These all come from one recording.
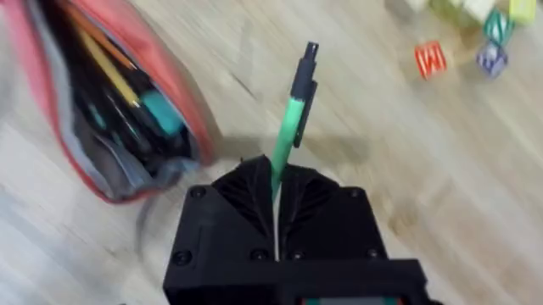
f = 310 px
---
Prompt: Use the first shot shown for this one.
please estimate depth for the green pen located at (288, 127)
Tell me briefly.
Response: 197 millimeters or so.

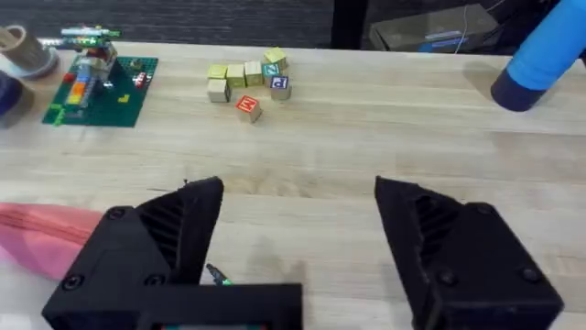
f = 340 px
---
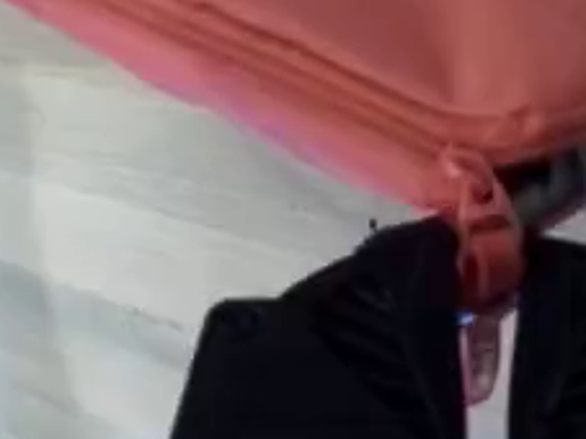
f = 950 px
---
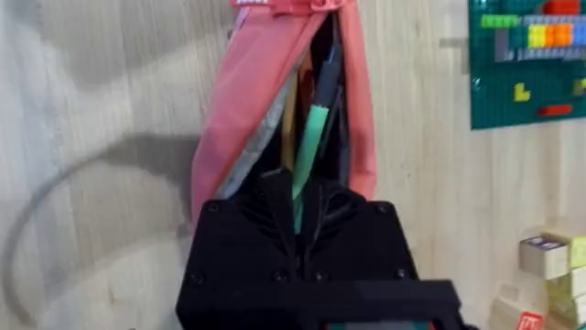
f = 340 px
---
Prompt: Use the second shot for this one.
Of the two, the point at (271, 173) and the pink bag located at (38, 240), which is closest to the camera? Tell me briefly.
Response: The pink bag located at (38, 240) is in front.

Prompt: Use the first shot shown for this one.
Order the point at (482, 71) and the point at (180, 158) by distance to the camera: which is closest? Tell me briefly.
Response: It's the point at (180, 158).

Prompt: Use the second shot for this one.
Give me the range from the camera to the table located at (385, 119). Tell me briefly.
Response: About 572 millimeters from the camera.

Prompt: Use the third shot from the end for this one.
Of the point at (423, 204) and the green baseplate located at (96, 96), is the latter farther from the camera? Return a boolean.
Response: true

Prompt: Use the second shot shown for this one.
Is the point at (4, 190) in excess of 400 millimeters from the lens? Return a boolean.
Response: true

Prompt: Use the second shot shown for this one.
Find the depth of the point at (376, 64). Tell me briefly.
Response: Roughly 635 millimeters from the viewpoint.

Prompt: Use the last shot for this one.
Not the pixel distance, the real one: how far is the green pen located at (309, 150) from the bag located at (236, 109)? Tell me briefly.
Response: I get 49 millimeters.

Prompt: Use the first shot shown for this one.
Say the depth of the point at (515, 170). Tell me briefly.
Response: The camera is 367 millimeters from the point at (515, 170).

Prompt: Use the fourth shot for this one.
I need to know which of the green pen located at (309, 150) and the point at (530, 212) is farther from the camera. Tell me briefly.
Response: The more distant is the point at (530, 212).

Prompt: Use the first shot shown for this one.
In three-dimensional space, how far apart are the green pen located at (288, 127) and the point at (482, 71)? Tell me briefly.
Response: 290 millimeters or so.

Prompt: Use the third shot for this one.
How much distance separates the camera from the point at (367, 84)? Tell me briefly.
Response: Somewhere near 195 millimeters.

